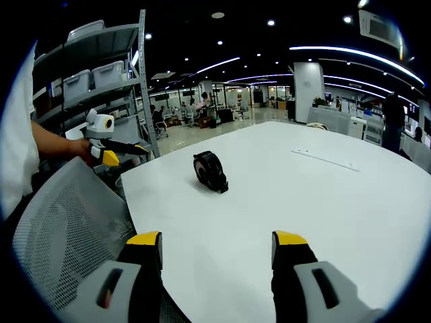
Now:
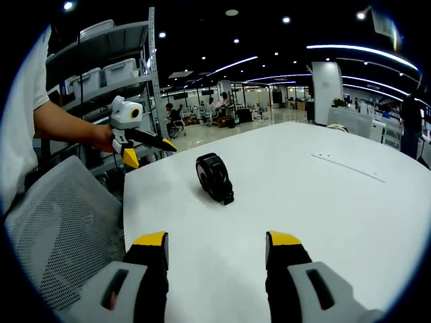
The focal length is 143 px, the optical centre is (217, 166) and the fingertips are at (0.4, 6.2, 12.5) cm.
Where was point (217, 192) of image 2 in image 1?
[214, 183]
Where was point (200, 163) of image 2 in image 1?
[199, 160]
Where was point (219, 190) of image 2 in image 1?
[216, 181]
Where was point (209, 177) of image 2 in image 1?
[208, 171]
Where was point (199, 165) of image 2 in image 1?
[197, 161]
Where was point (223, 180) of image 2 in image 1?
[218, 173]
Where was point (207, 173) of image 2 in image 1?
[205, 168]
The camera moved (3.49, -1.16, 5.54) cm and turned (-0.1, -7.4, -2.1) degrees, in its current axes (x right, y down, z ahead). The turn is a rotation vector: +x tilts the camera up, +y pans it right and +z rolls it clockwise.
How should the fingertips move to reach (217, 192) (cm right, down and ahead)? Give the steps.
Match in image 1: (214, 183)
Lens distortion: small
With the camera's turn undone = (214, 183) rotated by (0.1, 7.4, 2.1) degrees = (232, 183)
Parallax in x = 232 - 217 = 15 px
Pixels from centre = 232 - 217 = 15 px
Depth = (focal length * move right - pixels from centre * move ahead) / parallax = (143 * 3.49 - 15 * 5.54) / 15 = (499.07 - 83.1) / 15 = 415.97 / 15 = 27.7 cm
Right of the camera = (x - centre x) * depth / focal length = (217 - 217) * 27.7 / 143 = 0.0 cm
Down from the camera = (y - centre y) * depth / focal length = (192 - 166) * 27.7 / 143 = 5.0 cm
Offset = (right, down, depth) - fingertips = (0.0, 5.0, 27.7) - (0.4, 6.2, 12.5) = (-0.4, -1.2, 15.2) cm
Between the fingers? no
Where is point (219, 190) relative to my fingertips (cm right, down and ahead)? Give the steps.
Match in image 1: (216, 181)
Lens distortion: small
With the camera's turn undone = (216, 181) rotated by (0.1, 7.4, 2.1) degrees = (234, 181)
Parallax in x = 234 - 219 = 15 px
Pixels from centre = 234 - 217 = 17 px
Depth = (focal length * move right - pixels from centre * move ahead) / parallax = (143 * 3.49 - 17 * 5.54) / 15 = (499.07 - 94.18) / 15 = 404.89 / 15 = 27.0 cm
Right of the camera = (x - centre x) * depth / focal length = (219 - 217) * 27.0 / 143 = 0.4 cm
Down from the camera = (y - centre y) * depth / focal length = (190 - 166) * 27.0 / 143 = 4.5 cm
Offset = (right, down, depth) - fingertips = (0.4, 4.5, 27.0) - (0.4, 6.2, 12.5) = (0.0, -1.7, 14.5) cm
Between the fingers? no
